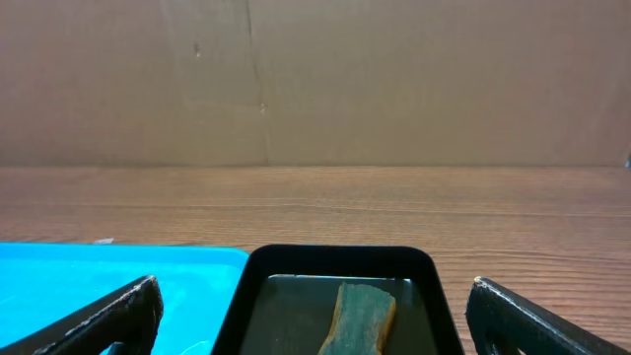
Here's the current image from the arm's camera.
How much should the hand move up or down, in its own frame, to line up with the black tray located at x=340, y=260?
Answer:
Down by 6.1in.
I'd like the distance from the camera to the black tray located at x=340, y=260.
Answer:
13.6in.
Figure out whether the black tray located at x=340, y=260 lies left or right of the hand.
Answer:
Right.
